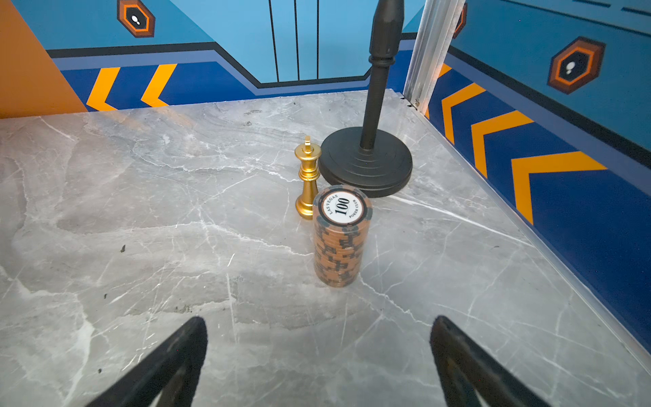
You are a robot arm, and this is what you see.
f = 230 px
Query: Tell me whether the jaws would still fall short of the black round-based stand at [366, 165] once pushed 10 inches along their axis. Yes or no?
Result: no
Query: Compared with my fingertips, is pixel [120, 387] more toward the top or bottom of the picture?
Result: bottom
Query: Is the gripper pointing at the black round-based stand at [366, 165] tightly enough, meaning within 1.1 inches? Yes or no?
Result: no
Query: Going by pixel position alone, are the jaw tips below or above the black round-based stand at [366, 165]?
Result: below
